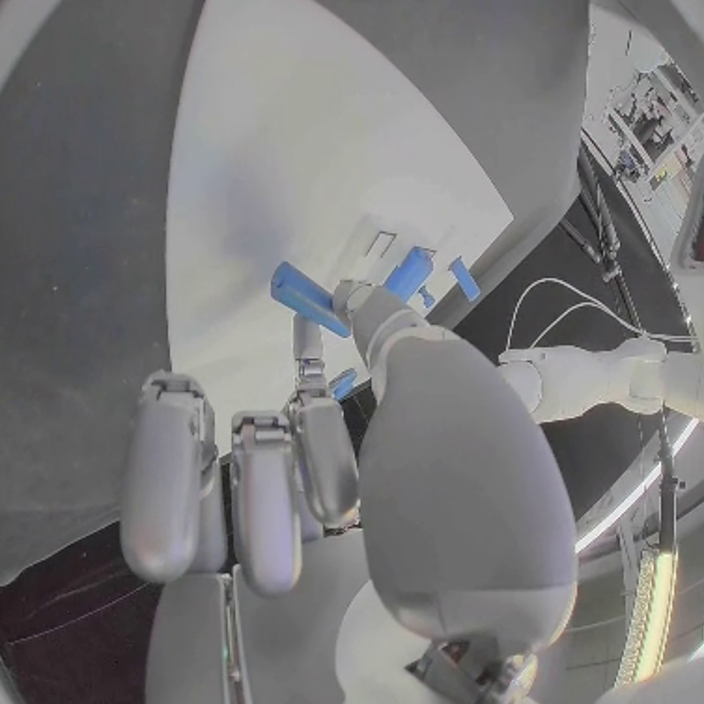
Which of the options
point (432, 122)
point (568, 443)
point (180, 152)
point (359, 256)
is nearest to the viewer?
point (180, 152)

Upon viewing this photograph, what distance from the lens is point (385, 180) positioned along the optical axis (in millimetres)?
137

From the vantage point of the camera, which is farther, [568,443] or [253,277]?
[568,443]

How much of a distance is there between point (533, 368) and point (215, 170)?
1.472 ft

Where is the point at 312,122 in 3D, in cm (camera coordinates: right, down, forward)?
(-1.7, -7.7, 8.9)

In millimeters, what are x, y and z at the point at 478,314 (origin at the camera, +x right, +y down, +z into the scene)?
(409, -104, 746)

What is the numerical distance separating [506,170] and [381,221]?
150 mm

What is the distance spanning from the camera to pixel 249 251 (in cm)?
11.9

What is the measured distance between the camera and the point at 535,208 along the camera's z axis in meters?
0.327

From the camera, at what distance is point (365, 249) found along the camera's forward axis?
17.2 centimetres

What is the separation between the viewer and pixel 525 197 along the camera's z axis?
26.9 centimetres

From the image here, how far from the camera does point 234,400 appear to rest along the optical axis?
225 millimetres

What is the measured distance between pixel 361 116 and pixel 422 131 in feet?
0.146

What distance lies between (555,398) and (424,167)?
0.377m

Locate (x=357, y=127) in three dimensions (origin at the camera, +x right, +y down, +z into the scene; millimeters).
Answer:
(2, -85, 101)

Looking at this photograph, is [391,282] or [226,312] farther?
[391,282]

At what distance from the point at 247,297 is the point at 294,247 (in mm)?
37

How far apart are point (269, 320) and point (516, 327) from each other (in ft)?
2.540

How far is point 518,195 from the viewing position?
0.827ft

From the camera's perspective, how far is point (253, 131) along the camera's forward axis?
78 millimetres

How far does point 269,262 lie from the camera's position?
0.134 meters

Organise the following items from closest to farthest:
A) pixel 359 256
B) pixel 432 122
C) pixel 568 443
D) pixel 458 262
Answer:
pixel 432 122
pixel 359 256
pixel 458 262
pixel 568 443
